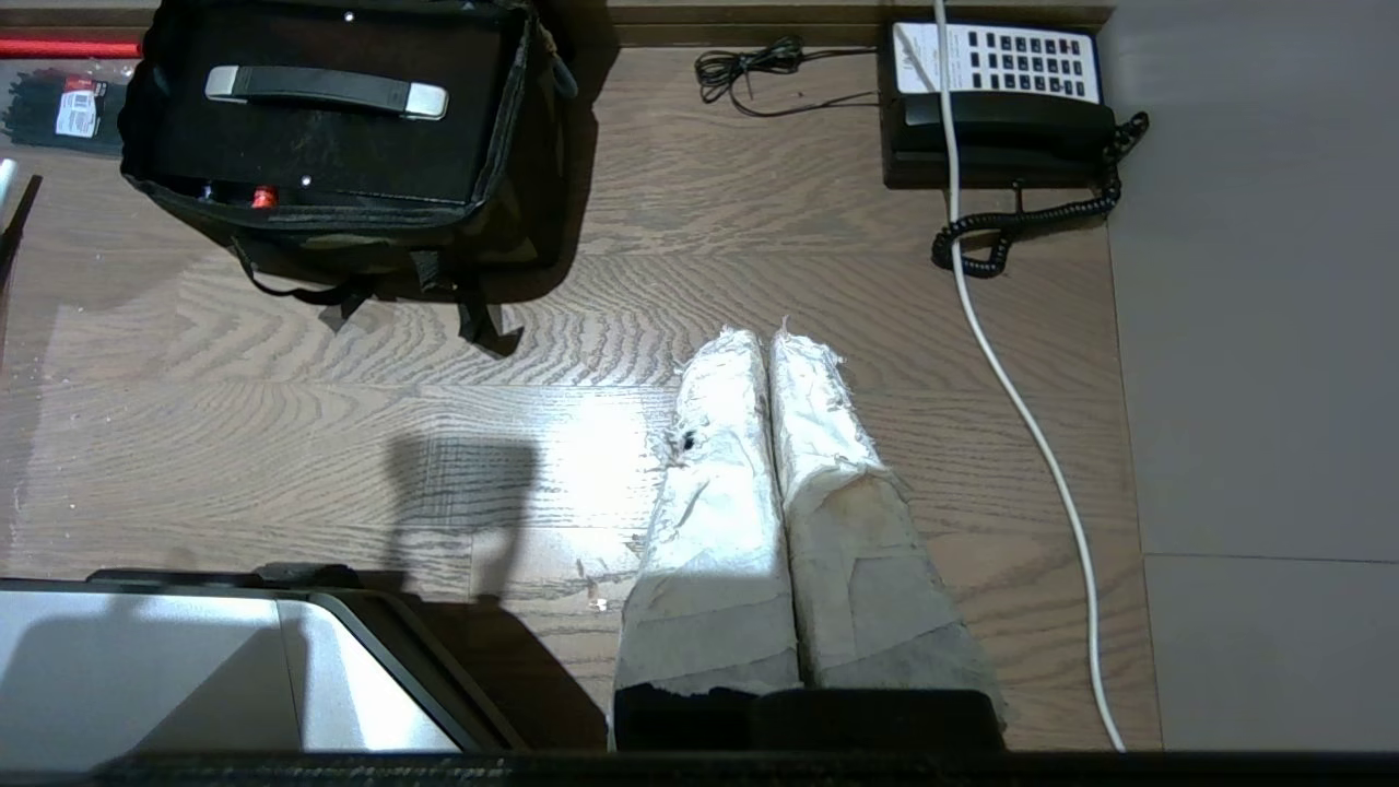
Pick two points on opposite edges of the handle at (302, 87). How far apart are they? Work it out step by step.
Physical span ~ 20.0 cm
Endpoints: (206, 78), (447, 101)
Span in the image = sqrt((447 - 206)**2 + (101 - 78)**2) = 242 px
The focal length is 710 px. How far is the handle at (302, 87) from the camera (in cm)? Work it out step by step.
Depth = focal length * physical span / span in the image = 710 * 20.0 / 242 = 58.7 cm
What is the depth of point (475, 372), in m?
0.68
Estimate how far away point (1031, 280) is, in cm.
69.0
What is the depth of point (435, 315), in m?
0.70
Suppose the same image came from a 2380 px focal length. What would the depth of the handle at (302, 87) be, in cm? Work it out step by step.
Depth = focal length * physical span / span in the image = 2380 * 20.0 / 242 = 196.7 cm
